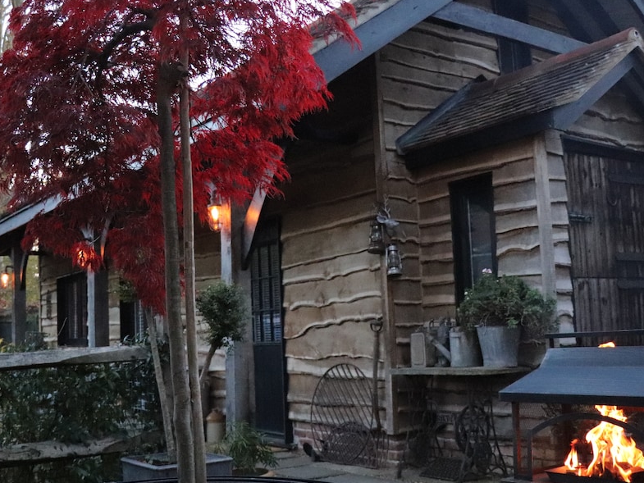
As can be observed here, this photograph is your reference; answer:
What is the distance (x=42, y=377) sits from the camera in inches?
191

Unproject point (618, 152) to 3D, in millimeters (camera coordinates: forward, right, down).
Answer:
(7142, 2700, -814)

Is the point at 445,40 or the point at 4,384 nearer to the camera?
the point at 4,384

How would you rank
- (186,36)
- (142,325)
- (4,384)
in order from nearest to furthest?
(186,36) → (4,384) → (142,325)

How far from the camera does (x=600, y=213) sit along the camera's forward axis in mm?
6831

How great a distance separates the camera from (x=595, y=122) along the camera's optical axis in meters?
6.92

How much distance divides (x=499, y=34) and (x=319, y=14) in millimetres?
5392

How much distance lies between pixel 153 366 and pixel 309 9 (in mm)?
2954

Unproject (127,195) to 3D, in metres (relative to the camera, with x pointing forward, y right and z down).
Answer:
(3.96, -1.01, -0.24)

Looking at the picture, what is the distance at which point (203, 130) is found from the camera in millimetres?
3898

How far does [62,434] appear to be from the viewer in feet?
15.9

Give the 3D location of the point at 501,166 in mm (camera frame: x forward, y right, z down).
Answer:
(6552, 1513, -628)

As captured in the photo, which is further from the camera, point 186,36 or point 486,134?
point 486,134

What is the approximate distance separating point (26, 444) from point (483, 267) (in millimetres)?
4067

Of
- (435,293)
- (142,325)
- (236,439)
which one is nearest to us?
(236,439)

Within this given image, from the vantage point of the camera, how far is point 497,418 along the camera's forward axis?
21.0 feet

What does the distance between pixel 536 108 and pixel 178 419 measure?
4286 millimetres

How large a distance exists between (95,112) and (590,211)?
4.79m

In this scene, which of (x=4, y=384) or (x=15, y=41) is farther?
(x=4, y=384)

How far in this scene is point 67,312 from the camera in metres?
13.8

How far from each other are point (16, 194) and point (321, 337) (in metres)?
4.49

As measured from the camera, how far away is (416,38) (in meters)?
7.94

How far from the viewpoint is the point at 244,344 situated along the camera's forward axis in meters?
8.47
